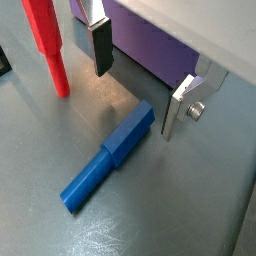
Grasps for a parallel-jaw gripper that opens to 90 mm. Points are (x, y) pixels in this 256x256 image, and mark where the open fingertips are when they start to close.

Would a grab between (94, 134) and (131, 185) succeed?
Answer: Yes

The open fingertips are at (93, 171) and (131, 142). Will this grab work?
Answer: No

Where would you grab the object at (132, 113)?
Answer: [[99, 137], [129, 177]]

